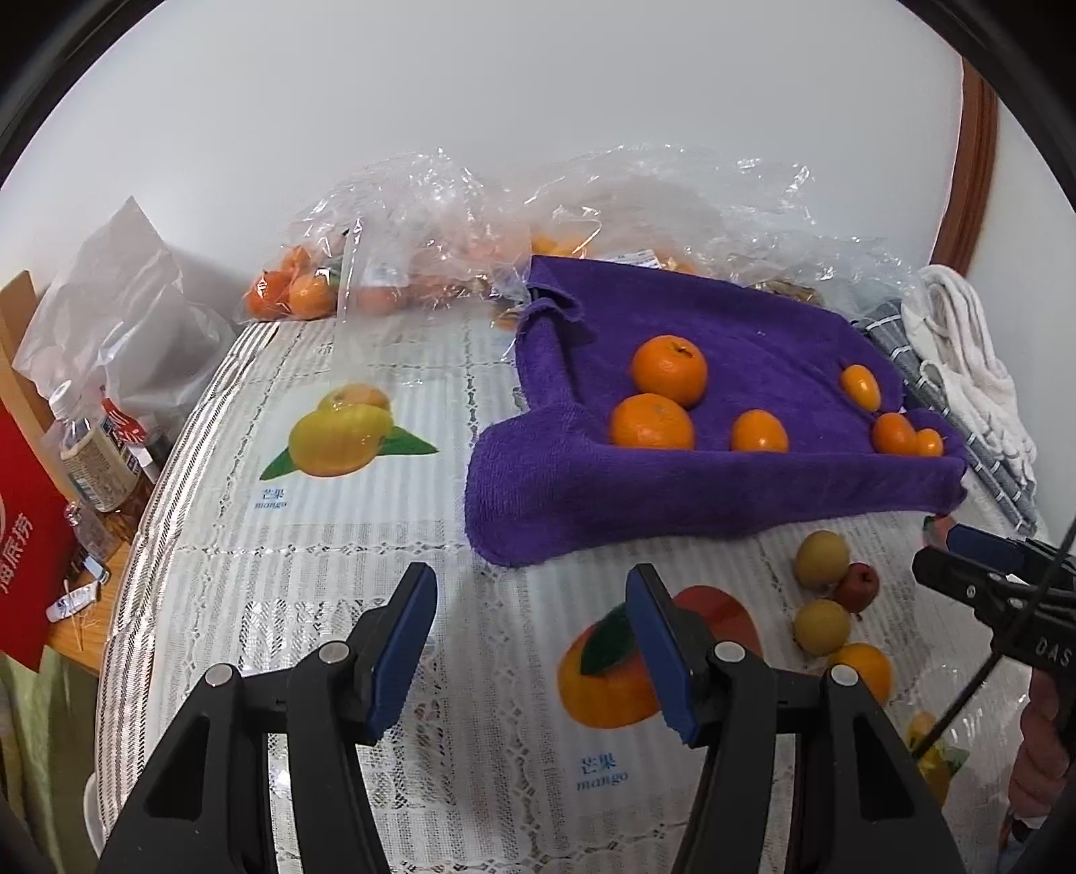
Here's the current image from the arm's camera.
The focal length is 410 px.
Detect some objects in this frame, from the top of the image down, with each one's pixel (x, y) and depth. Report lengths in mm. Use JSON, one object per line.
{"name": "clear plastic bag", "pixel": [744, 222], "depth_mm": 327}
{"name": "orange fruit", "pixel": [297, 261], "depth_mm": 255}
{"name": "orange fruit", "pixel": [311, 296], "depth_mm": 253}
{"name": "orange fruit", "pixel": [265, 298], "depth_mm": 250}
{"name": "orange fruit", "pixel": [672, 367], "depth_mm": 198}
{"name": "orange fruit", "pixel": [859, 383], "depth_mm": 244}
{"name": "yellow-green round fruit", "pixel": [353, 393], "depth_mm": 211}
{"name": "orange fruit", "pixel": [643, 420], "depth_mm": 169}
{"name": "orange fruit", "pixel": [754, 430], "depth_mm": 178}
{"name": "yellow-green round fruit", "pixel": [341, 440], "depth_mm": 187}
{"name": "purple towel", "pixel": [547, 481], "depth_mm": 143}
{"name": "yellow-green round fruit", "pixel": [822, 560], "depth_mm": 143}
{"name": "yellow-green round fruit", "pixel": [822, 626], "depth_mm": 123}

